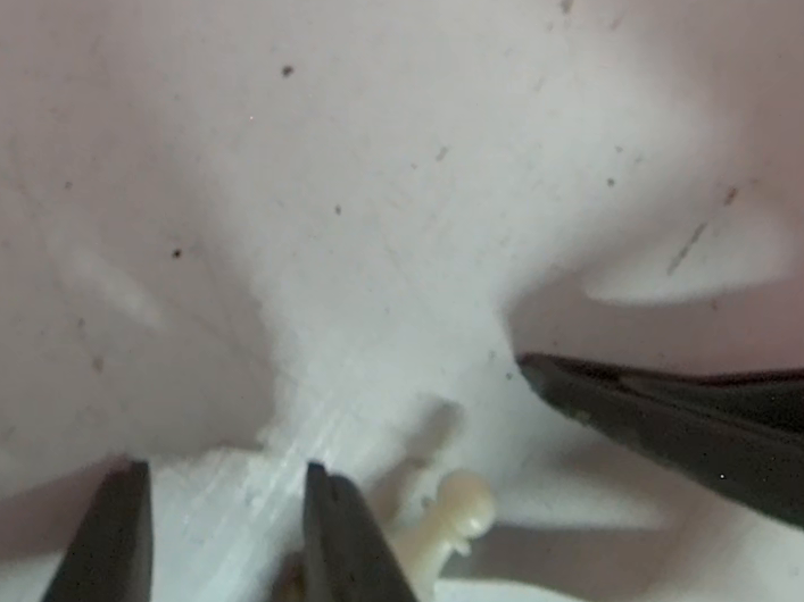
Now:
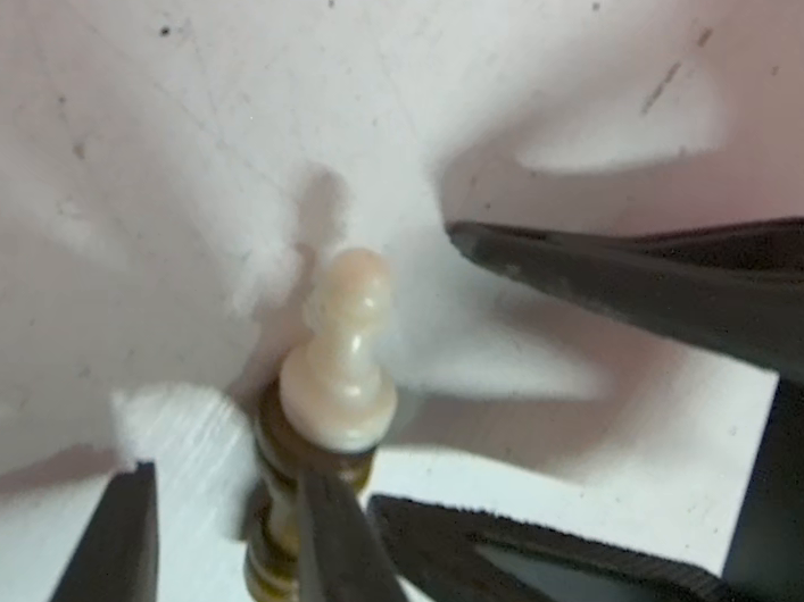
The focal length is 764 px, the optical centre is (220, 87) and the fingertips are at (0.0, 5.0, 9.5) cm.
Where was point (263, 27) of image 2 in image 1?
[271, 239]
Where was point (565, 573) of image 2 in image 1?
out of view
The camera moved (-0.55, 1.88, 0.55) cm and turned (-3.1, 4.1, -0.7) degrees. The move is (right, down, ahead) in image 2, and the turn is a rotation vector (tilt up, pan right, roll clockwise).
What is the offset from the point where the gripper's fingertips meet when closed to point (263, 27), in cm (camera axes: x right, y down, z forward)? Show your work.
Match in image 1: (271, 239)
Lens distortion: small
Without the rotation = (271, 239) rotated by (3.1, -4.1, 0.7) degrees = (214, 196)
Disparity in y = 196 - 27 = 169 px
Pixels from centre = 196 - 87 = 109 px
Depth = (focal length * move down - pixels from centre * move ahead) / disparity = (764 * 1.88 - 109 * 0.55) / 169 = (1436.32 - 59.95) / 169 = 1376.37 / 169 = 8.1 cm
Right of the camera = (x - centre x) * depth / focal length = (263 - 220) * 8.1 / 764 = 0.5 cm
Down from the camera = (y - centre y) * depth / focal length = (27 - 87) * 8.1 / 764 = -0.6 cm
Offset = (right, down, depth) - fingertips = (0.5, -0.6, 8.1) - (0.0, 5.0, 9.5) = (0.5, -5.6, -1.4) cm
If I closed now, would that point be between the fingertips? no
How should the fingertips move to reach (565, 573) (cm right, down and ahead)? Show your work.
Match in image 1: out of view, so can't triangulate
Depth by eye ≈ 12.6 cm
Right of the camera ≈ 5.7 cm
Down from the camera ≈ 7.5 cm
Offset = (right, down, depth) - fingertips = (5.7, 7.5, 12.6) - (0.0, 5.0, 9.5) = (5.7, 2.5, 3.1) cm
If I closed now, would that point be between the fingertips? no
